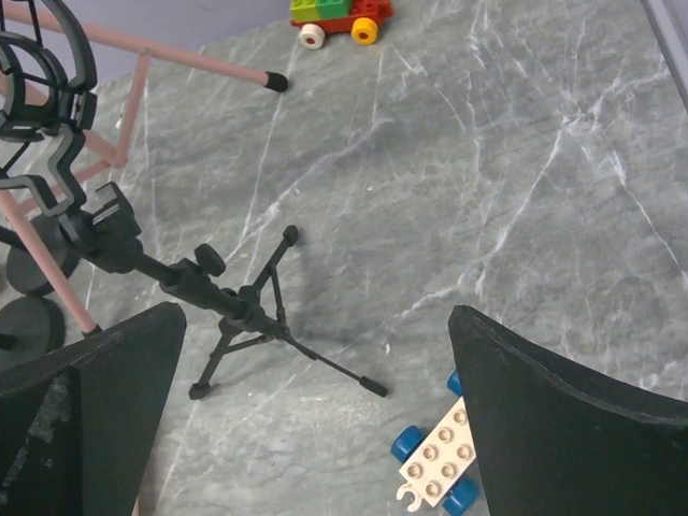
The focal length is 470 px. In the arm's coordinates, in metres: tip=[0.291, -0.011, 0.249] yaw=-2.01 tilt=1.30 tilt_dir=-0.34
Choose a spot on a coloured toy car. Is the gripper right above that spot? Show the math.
Coloured toy car: at (435, 456)
Spot straight below the gripper: (437, 399)
Error right in the image ≈ 0.000 m
Error up in the image ≈ -0.041 m
Image right, in the arm's axes = (cos(yaw), sin(yaw)) = (cos(-2.01), sin(-2.01)) = (-0.425, -0.905)
Image up, in the arm's axes = (-sin(yaw), cos(yaw)) = (0.905, -0.425)
Move = error right · image right + error up · image up = 0.000 · (-0.425, -0.905) + (-0.041) · (0.905, -0.425) = (-0.037, 0.017) m
New position = tip + move = (0.291, -0.011) + (-0.037, 0.017) = (0.254, 0.006) m
Length of the move = √((-0.037)² + 0.017²) = 0.041 m
Lined up (within 0.02 m)? 0.041 ≥ 0.02, so no
